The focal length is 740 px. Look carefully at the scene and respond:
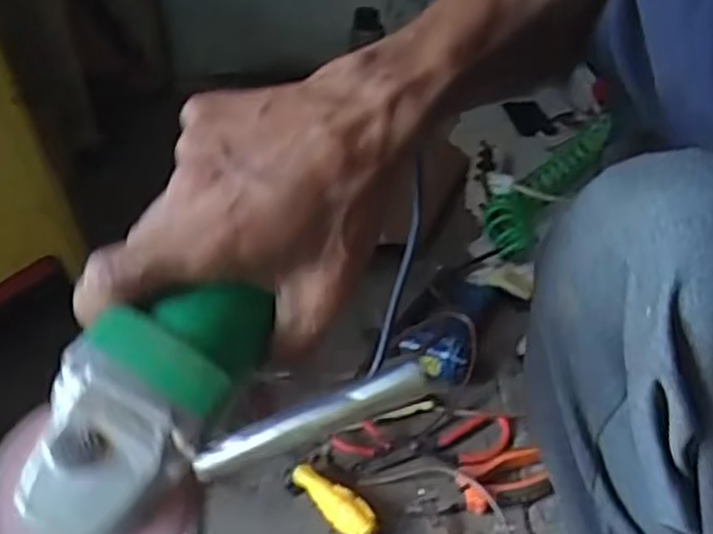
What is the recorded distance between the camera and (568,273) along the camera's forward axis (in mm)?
345

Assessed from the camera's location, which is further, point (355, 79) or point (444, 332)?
point (444, 332)

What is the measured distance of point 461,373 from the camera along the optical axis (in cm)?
86.9

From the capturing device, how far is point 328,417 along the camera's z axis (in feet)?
1.417

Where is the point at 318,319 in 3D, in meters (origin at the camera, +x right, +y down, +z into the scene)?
(-0.016, 0.023, 0.320)

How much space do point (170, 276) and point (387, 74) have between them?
0.418 feet

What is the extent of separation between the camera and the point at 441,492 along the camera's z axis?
2.455 feet

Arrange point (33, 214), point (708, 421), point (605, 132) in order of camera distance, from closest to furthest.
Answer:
point (708, 421), point (33, 214), point (605, 132)

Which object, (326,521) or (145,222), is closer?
(145,222)

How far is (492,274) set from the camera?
100.3 centimetres

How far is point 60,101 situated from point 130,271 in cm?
99.8

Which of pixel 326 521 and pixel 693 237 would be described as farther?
pixel 326 521

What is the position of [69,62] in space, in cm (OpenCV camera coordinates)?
(-45.6, -32.5, 116.6)

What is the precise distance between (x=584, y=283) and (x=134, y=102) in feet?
3.817

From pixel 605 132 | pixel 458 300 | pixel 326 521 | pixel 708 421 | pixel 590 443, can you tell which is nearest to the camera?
pixel 708 421

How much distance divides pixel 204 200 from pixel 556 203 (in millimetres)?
933

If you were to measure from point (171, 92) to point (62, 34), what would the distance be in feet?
0.953

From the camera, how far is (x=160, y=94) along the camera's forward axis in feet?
4.544

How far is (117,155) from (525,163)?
2.447 feet

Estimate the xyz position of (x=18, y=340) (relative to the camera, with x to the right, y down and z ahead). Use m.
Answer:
(-0.387, 0.084, 0.852)

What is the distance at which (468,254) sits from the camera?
1.127 m

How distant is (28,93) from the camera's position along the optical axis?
111.6 cm

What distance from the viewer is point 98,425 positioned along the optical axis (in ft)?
0.959
